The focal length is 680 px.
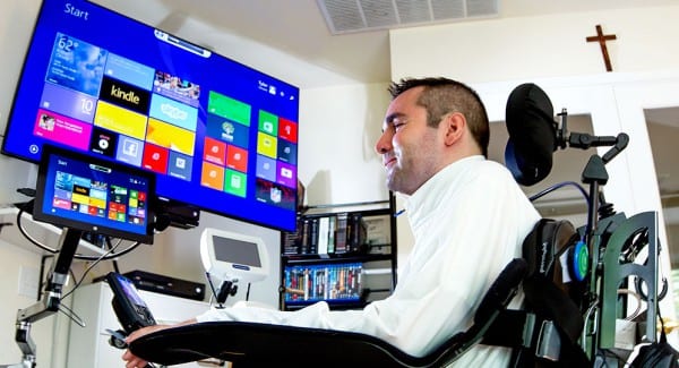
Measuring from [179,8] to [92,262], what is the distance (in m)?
1.39

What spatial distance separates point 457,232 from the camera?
1.17 meters

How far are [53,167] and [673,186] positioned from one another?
8.54 ft

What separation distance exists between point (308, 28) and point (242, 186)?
108 cm

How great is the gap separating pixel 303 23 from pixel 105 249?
5.18 ft

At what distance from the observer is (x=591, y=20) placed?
3525 millimetres

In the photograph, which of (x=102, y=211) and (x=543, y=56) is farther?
(x=543, y=56)

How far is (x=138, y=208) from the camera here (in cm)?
246

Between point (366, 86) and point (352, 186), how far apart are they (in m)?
0.65

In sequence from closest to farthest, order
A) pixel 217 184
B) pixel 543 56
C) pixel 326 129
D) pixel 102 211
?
pixel 102 211 → pixel 217 184 → pixel 543 56 → pixel 326 129

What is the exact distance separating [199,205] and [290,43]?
1.32 metres

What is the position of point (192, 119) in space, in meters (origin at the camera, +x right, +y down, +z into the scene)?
(-0.63, -0.28, 2.92)

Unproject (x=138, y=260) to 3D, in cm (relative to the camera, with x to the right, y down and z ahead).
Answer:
(-100, 38, 340)

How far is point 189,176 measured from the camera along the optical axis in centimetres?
283

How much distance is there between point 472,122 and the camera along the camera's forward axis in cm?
178

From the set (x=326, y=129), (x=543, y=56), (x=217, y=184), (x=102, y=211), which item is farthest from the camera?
(x=326, y=129)

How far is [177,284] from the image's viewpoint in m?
2.95

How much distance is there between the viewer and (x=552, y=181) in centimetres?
328

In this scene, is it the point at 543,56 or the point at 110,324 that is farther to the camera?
the point at 543,56

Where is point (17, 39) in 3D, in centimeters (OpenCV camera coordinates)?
(-127, -57, 269)

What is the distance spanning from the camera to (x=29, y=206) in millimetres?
2326

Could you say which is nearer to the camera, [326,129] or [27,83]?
[27,83]

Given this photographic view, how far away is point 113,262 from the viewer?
2.91m
